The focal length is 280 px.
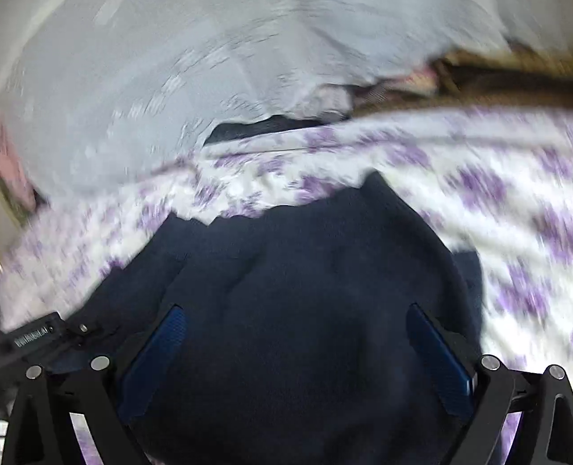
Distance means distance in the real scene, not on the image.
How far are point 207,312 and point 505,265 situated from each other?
217 millimetres

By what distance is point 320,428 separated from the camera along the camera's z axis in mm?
108

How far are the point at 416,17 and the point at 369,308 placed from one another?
421mm

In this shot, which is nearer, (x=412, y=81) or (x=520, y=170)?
(x=520, y=170)

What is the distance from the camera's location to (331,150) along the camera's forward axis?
0.972ft

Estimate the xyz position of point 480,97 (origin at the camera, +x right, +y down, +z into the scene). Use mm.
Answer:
(318, -223, 327)

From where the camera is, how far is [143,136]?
0.549 metres

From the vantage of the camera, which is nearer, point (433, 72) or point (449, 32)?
point (449, 32)

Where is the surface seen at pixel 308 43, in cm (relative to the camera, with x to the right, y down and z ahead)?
(3.4, -31.3, 37.5)

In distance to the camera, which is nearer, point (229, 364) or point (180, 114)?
point (229, 364)

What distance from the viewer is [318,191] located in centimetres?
27.0

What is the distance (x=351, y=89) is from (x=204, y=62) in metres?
0.285

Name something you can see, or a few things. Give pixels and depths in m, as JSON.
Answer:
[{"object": "garment", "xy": [303, 326], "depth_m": 0.156}]

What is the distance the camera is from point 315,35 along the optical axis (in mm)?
363

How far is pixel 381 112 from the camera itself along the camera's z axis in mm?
409

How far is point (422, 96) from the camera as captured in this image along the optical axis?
1.281ft

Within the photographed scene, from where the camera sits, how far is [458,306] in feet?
0.412

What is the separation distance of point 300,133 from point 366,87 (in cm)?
17.7
